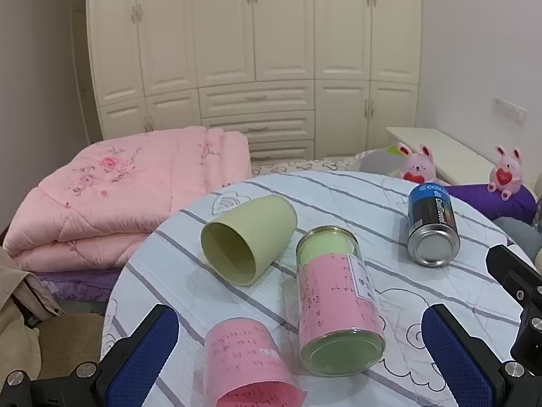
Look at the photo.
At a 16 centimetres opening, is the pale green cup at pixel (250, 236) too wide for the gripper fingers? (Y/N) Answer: N
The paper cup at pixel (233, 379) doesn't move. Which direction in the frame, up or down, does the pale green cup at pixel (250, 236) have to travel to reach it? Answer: down
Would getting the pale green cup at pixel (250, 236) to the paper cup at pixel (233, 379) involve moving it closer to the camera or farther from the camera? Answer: closer
